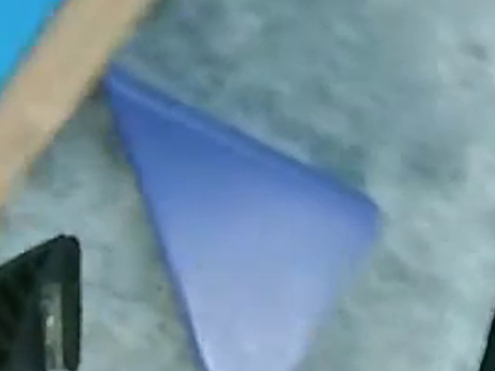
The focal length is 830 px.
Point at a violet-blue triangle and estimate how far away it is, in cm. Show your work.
Location: (252, 226)
Endpoints: (167, 262), (362, 195)
Span in pixels = √((362 − 167)² + (262 − 195)²) = 206 px
Real span ≈ 3.2 cm
Distance from the camera = focal length × real span / span in pixels = 830 × 3.2 / 206 = 12.9 cm
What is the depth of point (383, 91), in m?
0.130
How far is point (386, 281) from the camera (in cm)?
13.7
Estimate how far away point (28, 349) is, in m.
0.106
